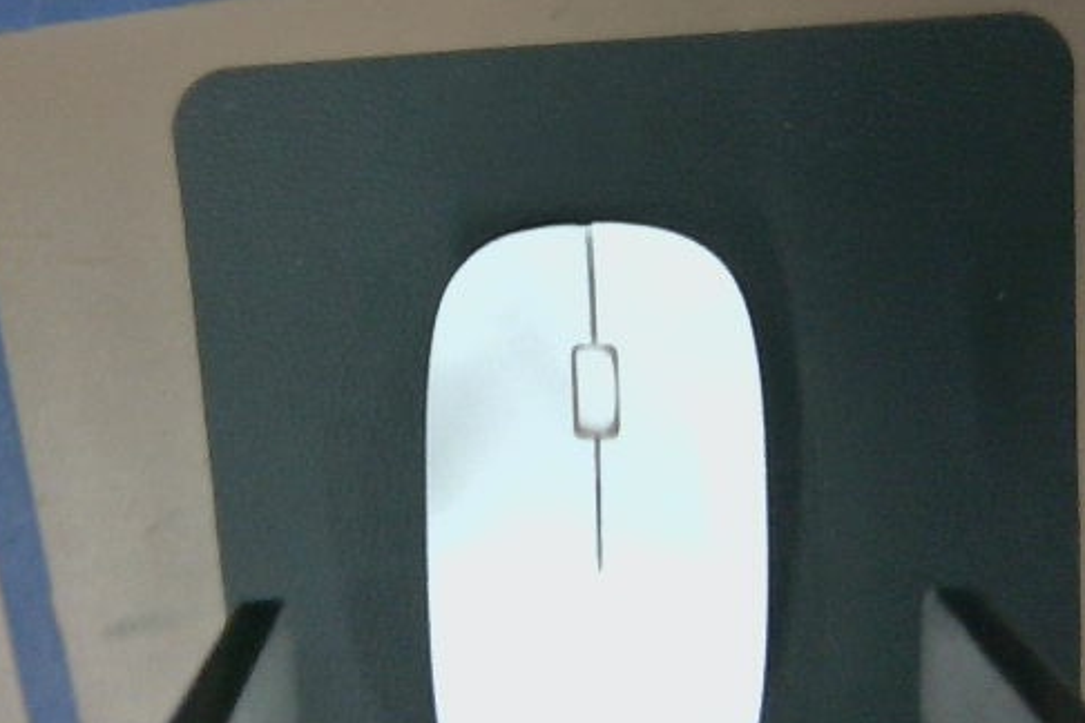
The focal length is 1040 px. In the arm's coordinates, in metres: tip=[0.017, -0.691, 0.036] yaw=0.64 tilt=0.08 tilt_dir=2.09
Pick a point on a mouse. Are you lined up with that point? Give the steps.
Mouse: at (597, 476)
Spot straight below the gripper: (591, 569)
Error right in the picture ≈ 0.001 m
Error up in the picture ≈ 0.017 m
Picture right, in the arm's axes = (cos(yaw), sin(yaw)) = (cos(0.64), sin(0.64)) = (0.802, 0.597)
Picture up, in the arm's axes = (-sin(yaw), cos(yaw)) = (-0.597, 0.802)
Move = error right · picture right + error up · picture up = 0.001 · (0.802, 0.597) + 0.017 · (-0.597, 0.802) = (-0.009, 0.014) m
Target = tip + move = (0.017, -0.691) + (-0.009, 0.014) = (0.008, -0.677) m
Length of the move = √((-0.009)² + 0.014²) = 0.017 m
Lined up (within 0.02 m)? 0.017 < 0.02, so yes
